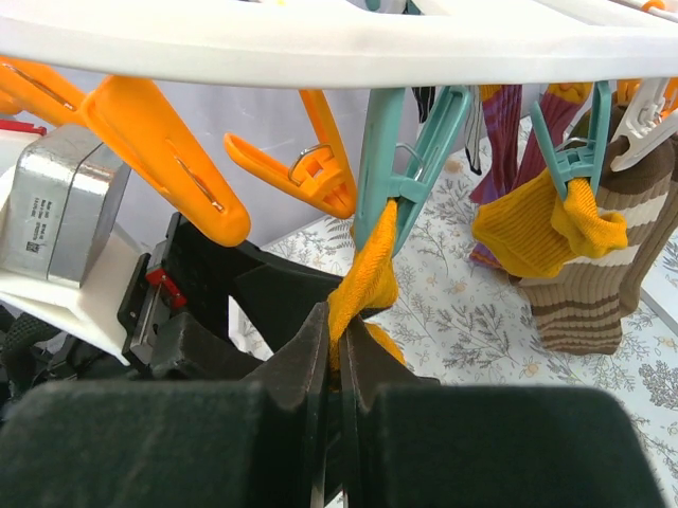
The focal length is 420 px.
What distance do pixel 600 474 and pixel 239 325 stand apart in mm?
611

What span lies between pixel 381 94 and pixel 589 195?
154mm

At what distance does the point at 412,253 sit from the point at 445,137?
0.517 m

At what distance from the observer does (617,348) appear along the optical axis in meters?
0.478

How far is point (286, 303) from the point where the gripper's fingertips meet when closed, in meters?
0.088

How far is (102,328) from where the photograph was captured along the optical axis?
140mm

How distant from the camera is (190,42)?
75 millimetres

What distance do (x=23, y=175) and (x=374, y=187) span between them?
0.327 ft

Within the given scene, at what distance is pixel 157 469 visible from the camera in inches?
1.20

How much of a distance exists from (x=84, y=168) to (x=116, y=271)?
0.164 ft

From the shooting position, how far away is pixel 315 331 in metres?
0.111

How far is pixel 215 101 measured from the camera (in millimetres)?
543

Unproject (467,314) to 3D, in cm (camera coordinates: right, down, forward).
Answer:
(16.9, 7.4, 54.8)

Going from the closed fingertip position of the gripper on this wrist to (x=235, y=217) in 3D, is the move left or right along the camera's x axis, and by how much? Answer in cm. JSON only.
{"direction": "left", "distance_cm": 3.2}

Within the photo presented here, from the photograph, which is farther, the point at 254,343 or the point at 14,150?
the point at 254,343

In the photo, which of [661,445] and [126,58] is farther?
[661,445]

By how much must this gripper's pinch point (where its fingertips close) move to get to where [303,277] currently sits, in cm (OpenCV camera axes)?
(-1.8, -0.9, 7.7)

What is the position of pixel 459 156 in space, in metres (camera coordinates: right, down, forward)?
(0.206, -0.177, 0.714)

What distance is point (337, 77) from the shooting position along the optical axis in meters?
0.083

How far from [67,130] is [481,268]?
53.5 centimetres

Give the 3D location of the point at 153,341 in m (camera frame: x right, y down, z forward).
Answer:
(-0.067, 0.030, 0.149)

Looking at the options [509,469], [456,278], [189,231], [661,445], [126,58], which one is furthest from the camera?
[456,278]

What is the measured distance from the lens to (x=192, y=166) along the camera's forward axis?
0.389 feet

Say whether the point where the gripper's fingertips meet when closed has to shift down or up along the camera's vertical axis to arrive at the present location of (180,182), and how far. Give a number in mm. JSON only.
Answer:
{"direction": "up", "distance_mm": 40}

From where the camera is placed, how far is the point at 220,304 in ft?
0.692

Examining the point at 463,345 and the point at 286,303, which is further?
the point at 463,345

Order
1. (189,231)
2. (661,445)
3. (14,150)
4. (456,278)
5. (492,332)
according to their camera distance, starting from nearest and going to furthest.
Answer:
(14,150) < (189,231) < (661,445) < (492,332) < (456,278)
